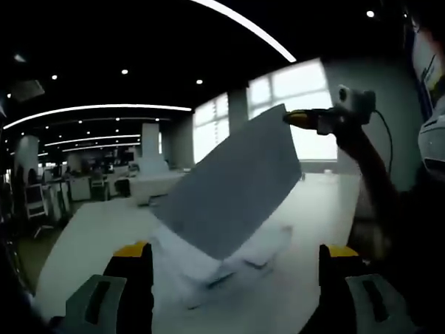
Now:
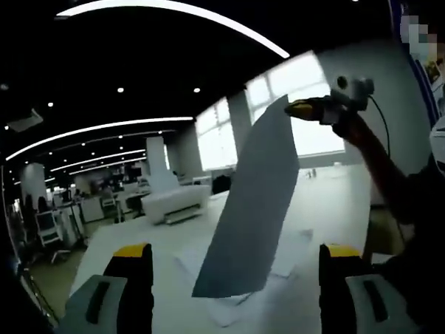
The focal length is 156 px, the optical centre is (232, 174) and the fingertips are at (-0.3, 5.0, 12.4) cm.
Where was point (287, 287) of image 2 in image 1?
[261, 276]
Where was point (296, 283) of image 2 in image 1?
[271, 274]
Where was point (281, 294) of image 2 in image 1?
[254, 282]
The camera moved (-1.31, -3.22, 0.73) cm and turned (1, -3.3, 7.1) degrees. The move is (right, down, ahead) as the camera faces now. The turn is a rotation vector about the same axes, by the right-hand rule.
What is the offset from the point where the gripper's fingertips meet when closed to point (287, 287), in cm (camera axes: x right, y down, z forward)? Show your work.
Match in image 1: (261, 276)
Lens distortion: too large to triangulate
Estimated depth ≈ 23.8 cm
Right of the camera ≈ 11.0 cm
Down from the camera ≈ 22.6 cm
From the fingertips = (right, down, depth) − fingertips = (11.0, 22.6, 23.8) − (-0.3, 5.0, 12.4) = (11.3, 17.6, 11.4) cm
Between the fingers? no
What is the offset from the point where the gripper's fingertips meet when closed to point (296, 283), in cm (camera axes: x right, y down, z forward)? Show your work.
Match in image 1: (271, 274)
Lens distortion: too large to triangulate
Estimated depth ≈ 24.2 cm
Right of the camera ≈ 13.1 cm
Down from the camera ≈ 22.3 cm
From the fingertips = (right, down, depth) − fingertips = (13.1, 22.3, 24.2) − (-0.3, 5.0, 12.4) = (13.4, 17.3, 11.8) cm
Between the fingers? no
